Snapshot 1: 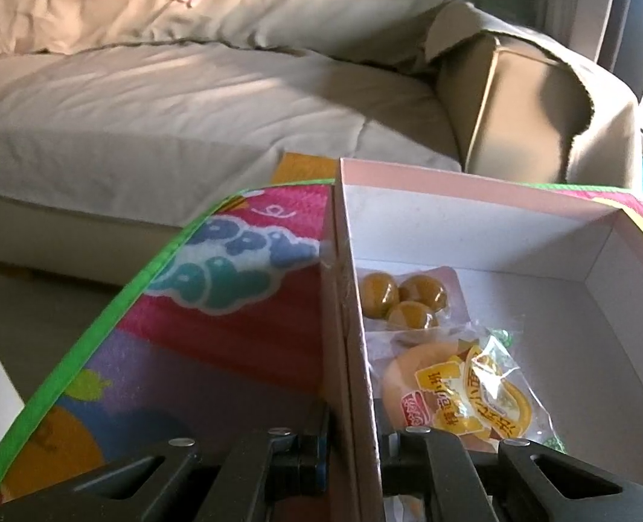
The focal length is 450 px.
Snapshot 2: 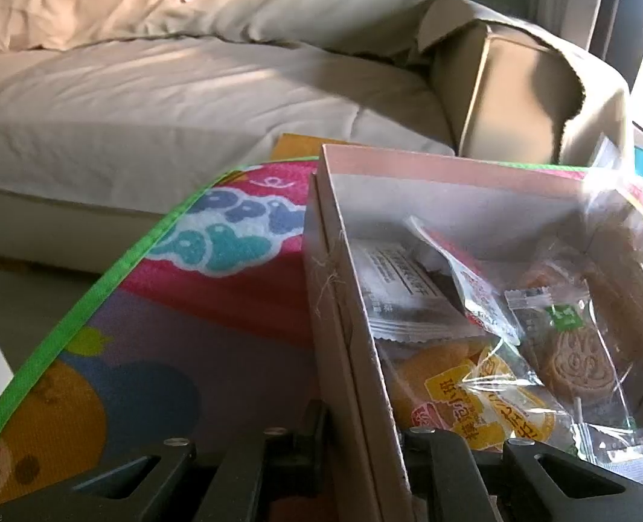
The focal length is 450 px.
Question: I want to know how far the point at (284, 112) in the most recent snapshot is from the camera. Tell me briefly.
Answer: Looks like 69.0 centimeters.

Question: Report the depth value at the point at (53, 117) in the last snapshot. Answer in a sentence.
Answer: That's 66.8 centimeters.

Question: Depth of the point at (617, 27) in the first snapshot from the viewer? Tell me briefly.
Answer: Close to 75.1 centimeters.

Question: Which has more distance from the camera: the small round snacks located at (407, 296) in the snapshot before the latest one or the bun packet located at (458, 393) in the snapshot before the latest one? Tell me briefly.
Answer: Looks like the small round snacks.

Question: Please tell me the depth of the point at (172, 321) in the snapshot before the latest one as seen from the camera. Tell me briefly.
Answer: About 21.1 centimeters.

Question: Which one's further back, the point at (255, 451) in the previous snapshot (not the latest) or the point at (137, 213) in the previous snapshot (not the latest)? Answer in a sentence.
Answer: That would be the point at (137, 213) in the previous snapshot (not the latest).

